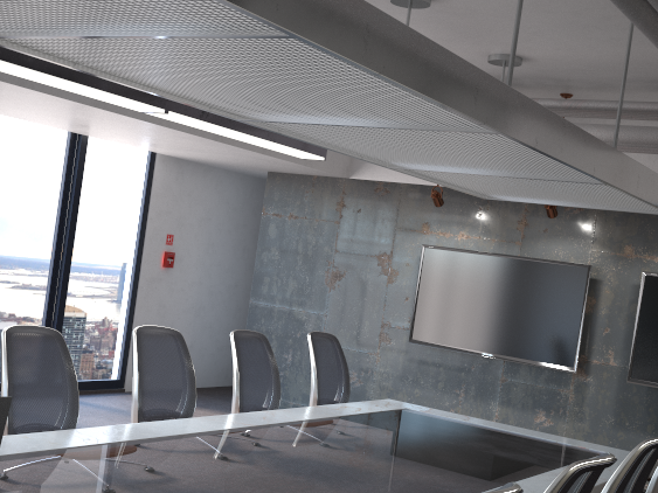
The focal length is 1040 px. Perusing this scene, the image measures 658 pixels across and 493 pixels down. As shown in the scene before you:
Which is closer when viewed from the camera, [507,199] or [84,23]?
[84,23]

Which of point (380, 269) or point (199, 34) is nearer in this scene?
point (199, 34)

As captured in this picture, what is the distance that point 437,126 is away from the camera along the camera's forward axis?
445 centimetres

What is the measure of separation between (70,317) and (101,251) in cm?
74

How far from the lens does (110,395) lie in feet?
34.3

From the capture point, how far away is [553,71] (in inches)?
320

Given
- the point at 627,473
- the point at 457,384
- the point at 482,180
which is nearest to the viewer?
the point at 627,473

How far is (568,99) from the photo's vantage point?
8.27 metres

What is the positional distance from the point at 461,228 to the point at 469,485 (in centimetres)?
539

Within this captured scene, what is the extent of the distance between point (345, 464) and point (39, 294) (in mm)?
5661

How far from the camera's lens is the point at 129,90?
609 cm

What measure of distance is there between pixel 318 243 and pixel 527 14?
4672mm

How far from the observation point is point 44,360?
4.94m

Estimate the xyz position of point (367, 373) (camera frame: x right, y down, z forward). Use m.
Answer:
(0.38, 1.27, 10.39)

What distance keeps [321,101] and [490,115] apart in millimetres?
665

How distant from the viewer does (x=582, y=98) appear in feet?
29.9

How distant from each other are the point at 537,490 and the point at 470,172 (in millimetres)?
1969

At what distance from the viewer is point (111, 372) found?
35.0ft

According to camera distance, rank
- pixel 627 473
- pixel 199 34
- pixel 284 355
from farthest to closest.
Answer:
1. pixel 284 355
2. pixel 627 473
3. pixel 199 34

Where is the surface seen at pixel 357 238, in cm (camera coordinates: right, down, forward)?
(28, -8, 1057)

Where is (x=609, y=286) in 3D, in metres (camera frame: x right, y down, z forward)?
(2.44, 0.35, 9.29)

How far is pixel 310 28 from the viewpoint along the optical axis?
295 centimetres

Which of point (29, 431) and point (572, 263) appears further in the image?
point (572, 263)
